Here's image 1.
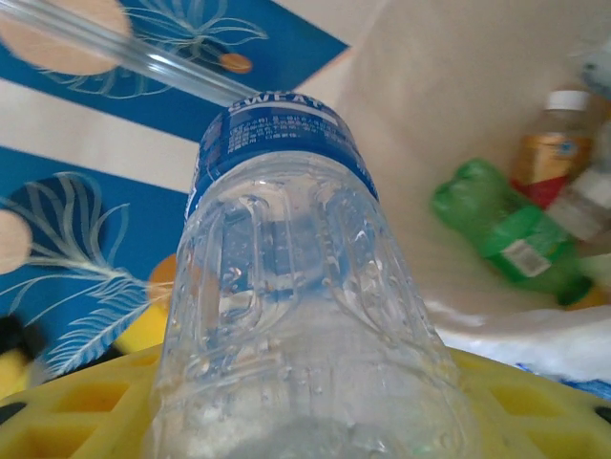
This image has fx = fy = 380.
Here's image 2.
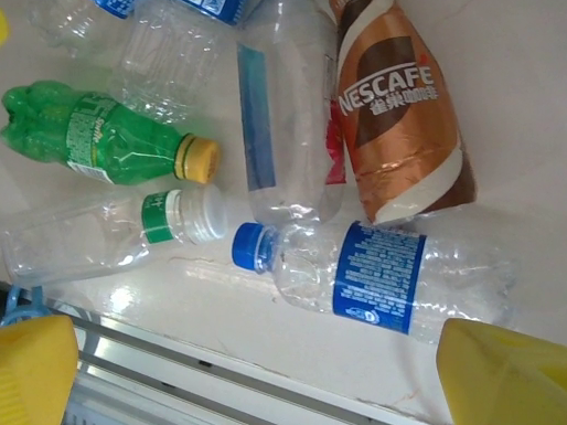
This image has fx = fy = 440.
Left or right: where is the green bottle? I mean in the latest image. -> left
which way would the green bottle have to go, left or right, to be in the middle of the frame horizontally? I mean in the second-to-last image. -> left
